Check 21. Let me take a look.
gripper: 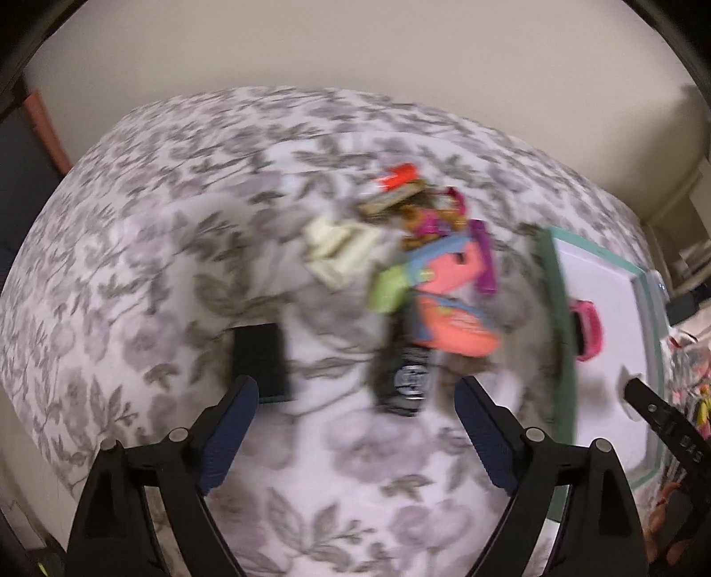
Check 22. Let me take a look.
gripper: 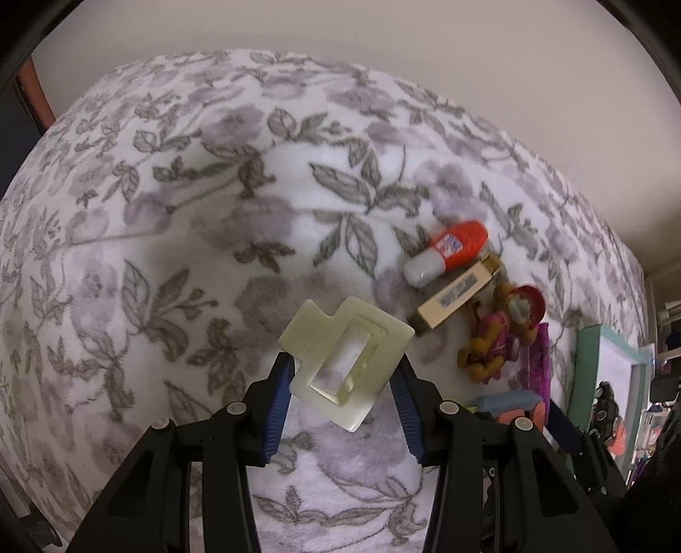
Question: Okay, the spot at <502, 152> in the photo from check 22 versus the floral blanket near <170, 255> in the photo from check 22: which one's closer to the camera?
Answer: floral blanket near <170, 255> in the photo from check 22

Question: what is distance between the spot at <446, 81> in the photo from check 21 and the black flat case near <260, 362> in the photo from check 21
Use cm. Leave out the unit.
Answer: 48.5

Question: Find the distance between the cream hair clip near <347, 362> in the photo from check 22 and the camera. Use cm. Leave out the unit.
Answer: 10.8

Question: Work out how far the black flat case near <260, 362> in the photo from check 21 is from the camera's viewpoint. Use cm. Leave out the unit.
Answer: 16.4

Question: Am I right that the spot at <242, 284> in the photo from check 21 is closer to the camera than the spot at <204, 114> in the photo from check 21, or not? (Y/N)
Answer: Y.

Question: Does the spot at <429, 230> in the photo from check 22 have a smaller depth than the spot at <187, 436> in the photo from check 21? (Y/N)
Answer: N.

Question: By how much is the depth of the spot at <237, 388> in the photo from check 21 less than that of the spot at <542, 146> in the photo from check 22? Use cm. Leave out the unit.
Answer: 15.5

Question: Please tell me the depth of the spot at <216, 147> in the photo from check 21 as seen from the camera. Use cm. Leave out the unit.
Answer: 29.0

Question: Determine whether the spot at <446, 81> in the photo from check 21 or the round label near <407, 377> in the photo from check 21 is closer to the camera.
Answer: round label near <407, 377> in the photo from check 21

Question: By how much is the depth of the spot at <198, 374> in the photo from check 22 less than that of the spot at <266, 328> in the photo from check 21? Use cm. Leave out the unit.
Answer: 4.3

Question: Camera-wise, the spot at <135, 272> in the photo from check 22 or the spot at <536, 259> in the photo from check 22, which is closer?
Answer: spot at <135, 272> in the photo from check 22

